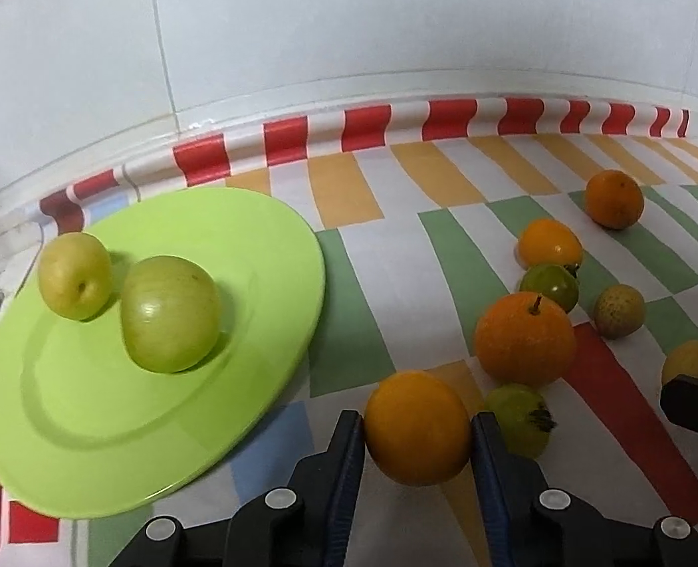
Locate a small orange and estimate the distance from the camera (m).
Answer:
(417, 428), 0.103 m

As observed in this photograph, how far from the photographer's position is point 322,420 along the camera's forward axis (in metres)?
0.15

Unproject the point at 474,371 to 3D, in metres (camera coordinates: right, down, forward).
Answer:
(0.052, 0.037, 0.163)

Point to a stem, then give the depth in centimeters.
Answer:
[536,306], 13.9 centimeters

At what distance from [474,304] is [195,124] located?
267 mm

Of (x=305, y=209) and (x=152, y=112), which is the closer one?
(x=305, y=209)

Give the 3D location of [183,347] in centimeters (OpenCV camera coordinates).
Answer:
(-6.8, 2.4, 15.5)

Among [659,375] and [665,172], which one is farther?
[665,172]

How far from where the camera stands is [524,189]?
0.27 metres

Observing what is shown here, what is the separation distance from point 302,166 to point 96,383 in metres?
0.22

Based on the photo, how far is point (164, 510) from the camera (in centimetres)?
12.8

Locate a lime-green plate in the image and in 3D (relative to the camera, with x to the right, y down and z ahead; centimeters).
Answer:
(88, 419), at (-12.6, 5.9, 15.6)

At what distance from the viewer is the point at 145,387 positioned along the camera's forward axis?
0.551 feet

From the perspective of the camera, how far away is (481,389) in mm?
155

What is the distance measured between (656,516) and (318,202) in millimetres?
261

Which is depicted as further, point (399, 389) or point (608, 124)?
point (608, 124)

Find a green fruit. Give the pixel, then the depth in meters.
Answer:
(520, 417), 0.119 meters

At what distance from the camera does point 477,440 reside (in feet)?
0.32

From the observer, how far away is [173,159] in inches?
11.65

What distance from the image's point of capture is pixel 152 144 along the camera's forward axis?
29.9cm

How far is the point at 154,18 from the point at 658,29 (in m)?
0.51
